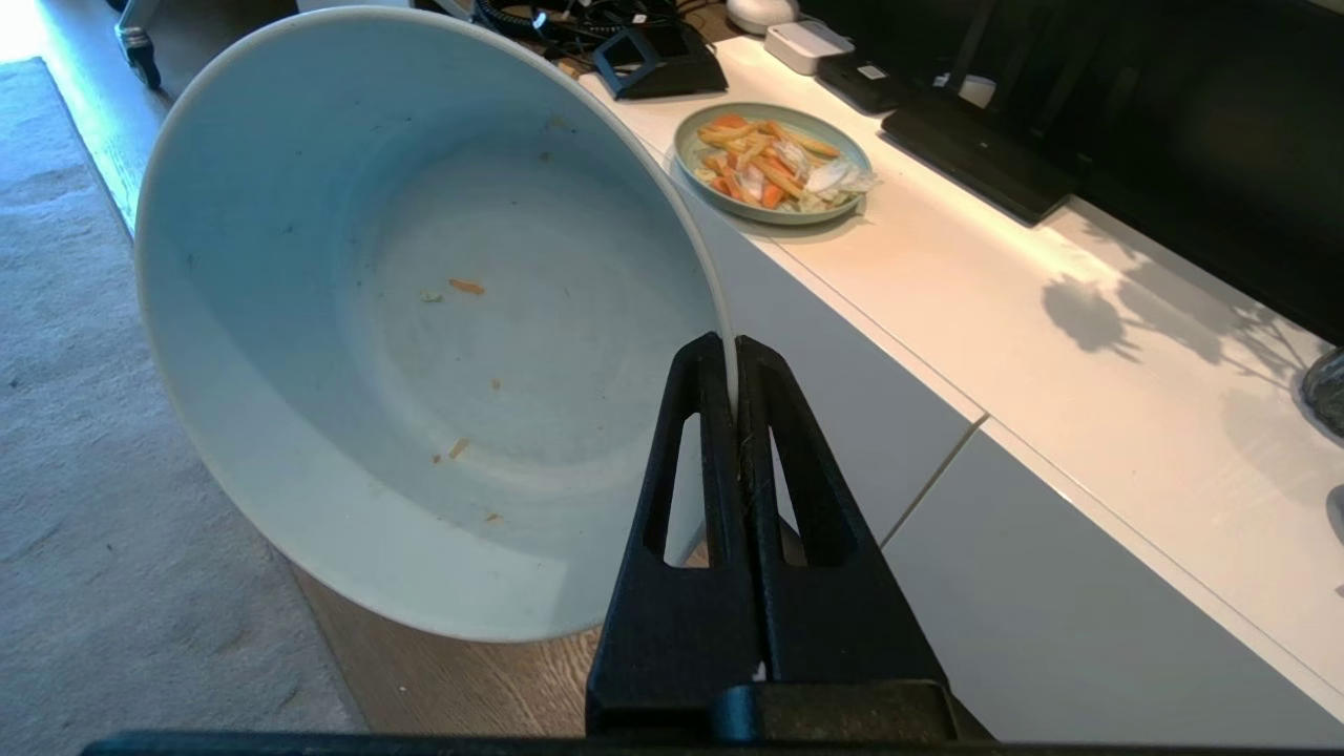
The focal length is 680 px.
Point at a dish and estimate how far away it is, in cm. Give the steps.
Position in the image: (772, 164)
Edges: (675, 142), (872, 186)
Apparent size = sqrt((872 - 675)^2 + (186 - 142)^2) = 202 px
Actual size: about 19.5 cm
Distance from the camera = focal length * actual size / apparent size = 680 * 19.5 / 202 = 65.6 cm
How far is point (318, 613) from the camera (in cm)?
74.5
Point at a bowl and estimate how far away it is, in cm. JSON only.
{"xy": [426, 271], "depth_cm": 16.2}
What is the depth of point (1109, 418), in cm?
52.0
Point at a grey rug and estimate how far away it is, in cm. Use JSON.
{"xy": [161, 636], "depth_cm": 70.8}
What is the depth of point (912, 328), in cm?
55.6
